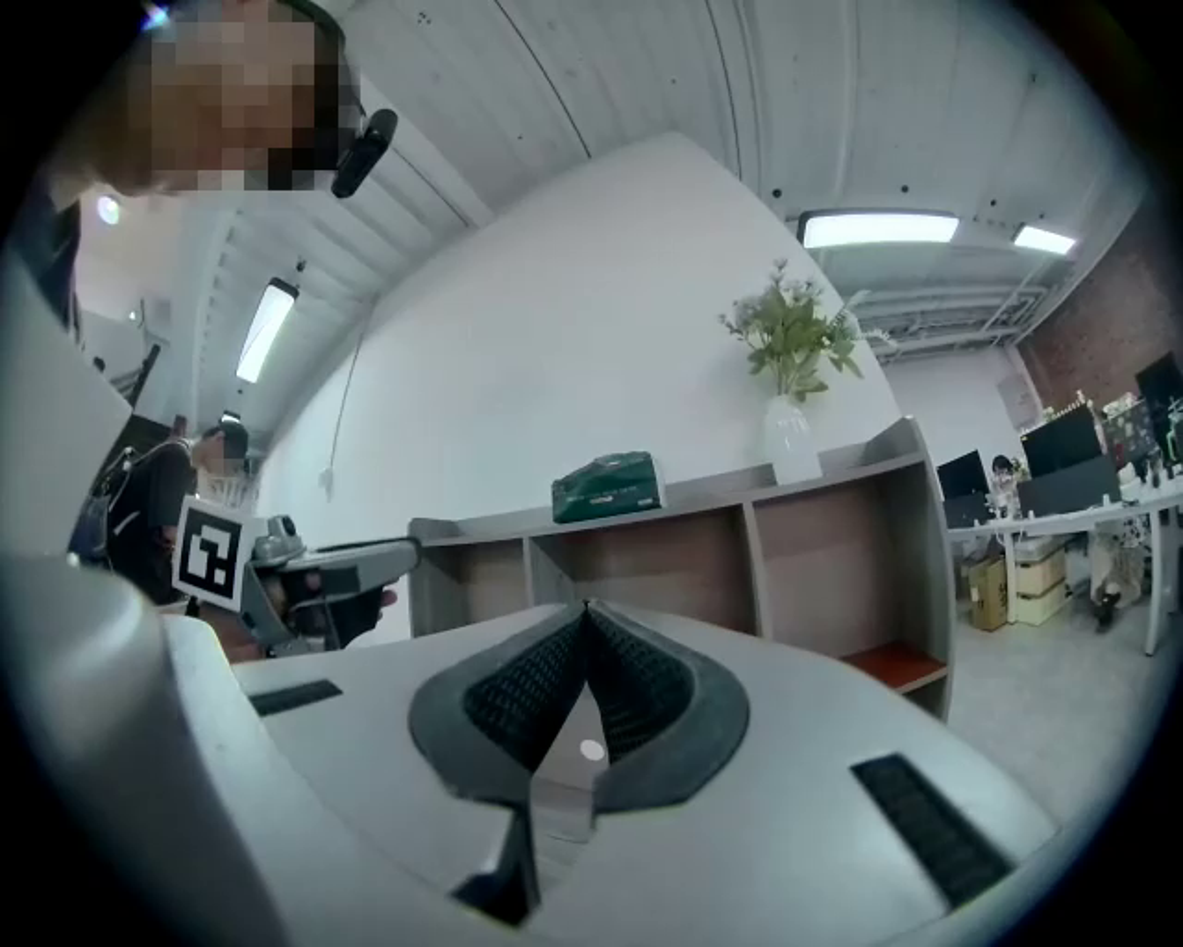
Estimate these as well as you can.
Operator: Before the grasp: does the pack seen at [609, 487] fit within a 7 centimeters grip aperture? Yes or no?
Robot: No.
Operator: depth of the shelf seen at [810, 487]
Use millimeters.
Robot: 292 millimeters.
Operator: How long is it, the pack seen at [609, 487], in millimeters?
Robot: 159 millimeters.
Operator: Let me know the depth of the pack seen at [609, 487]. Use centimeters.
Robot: 39.4 centimeters.
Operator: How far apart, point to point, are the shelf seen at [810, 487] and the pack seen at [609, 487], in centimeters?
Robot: 26.4 centimeters.
